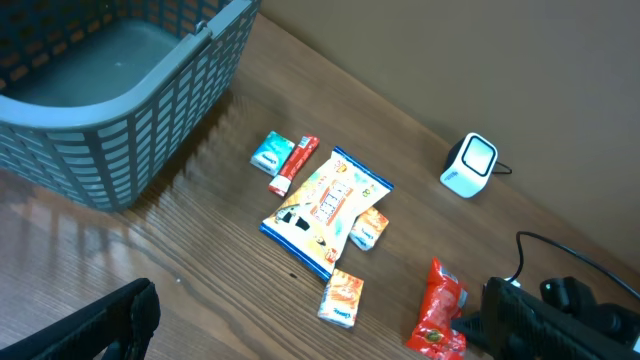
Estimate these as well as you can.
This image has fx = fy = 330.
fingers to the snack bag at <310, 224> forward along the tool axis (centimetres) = 38.0
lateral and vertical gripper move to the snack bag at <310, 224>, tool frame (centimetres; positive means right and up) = [-1.6, -23.0]
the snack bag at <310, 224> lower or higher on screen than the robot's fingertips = higher
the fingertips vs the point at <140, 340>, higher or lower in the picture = higher
